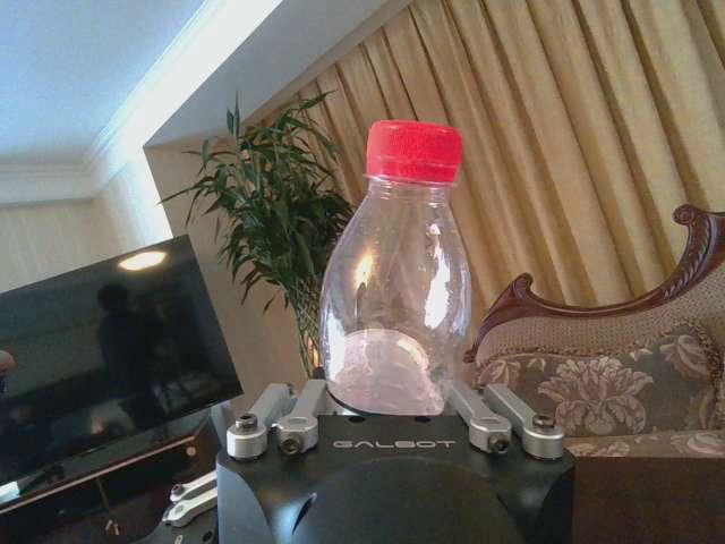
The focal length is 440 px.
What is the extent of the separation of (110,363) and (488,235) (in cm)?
204.5

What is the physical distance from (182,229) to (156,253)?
38.0 cm

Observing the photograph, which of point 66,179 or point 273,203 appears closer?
point 273,203

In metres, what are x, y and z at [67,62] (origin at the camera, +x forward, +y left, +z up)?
(2.039, 1.346, 0.985)

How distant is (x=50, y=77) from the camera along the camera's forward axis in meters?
2.093

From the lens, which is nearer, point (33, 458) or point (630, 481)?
point (630, 481)

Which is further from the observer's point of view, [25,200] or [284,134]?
[25,200]

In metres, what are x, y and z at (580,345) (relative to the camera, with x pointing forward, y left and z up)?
(1.495, -0.754, -0.237)

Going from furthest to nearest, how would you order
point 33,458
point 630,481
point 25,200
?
1. point 25,200
2. point 33,458
3. point 630,481

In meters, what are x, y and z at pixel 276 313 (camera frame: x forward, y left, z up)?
(3.077, 0.558, -0.265)

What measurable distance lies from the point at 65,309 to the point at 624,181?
106.00 inches

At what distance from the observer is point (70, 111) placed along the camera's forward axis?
2.433 m

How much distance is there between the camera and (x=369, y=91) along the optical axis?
2541mm

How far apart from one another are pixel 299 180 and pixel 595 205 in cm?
137.8

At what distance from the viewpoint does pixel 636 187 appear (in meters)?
1.858

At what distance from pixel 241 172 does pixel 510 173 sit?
1.314 m

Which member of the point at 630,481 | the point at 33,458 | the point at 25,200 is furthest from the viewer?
the point at 25,200

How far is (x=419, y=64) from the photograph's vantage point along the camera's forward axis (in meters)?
2.331

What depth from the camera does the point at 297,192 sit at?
2.161 metres

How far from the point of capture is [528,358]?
150.0 cm

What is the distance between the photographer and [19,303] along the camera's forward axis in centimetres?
217.9

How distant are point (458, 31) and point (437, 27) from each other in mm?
113

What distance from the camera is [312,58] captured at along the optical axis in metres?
2.399
